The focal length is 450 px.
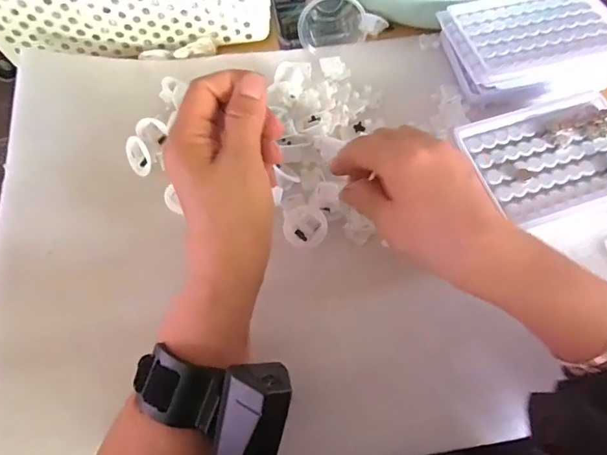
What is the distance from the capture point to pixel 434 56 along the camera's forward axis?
444 millimetres

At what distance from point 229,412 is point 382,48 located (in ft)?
1.214

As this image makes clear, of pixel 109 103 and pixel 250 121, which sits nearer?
pixel 250 121

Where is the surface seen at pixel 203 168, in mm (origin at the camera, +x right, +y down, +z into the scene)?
(-55, -33, 247)

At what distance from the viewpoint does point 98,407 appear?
34.9cm

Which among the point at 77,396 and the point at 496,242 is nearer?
the point at 496,242

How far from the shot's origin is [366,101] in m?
0.413

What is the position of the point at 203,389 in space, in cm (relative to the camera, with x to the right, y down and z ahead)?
(-5.5, 8.9, 24.8)

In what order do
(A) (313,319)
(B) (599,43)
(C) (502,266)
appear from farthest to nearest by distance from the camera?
(B) (599,43) > (A) (313,319) > (C) (502,266)

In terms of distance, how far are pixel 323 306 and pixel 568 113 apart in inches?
9.79

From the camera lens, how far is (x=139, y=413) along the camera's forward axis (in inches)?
9.90

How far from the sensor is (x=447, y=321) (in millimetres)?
321

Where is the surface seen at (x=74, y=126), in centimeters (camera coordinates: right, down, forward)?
(-20.2, -8.9, 39.8)

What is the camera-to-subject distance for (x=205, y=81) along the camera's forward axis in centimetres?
26.5

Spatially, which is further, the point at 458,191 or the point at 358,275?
the point at 358,275

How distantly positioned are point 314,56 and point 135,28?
6.94 inches

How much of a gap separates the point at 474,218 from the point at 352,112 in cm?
19.3

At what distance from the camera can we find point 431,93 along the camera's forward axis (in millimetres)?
421

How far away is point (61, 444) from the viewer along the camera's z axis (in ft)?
1.054

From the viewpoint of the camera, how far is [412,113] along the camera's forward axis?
1.345 ft

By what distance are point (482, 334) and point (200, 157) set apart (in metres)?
0.223

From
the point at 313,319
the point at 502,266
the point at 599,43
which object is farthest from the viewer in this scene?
the point at 599,43

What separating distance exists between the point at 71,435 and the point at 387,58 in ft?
1.388
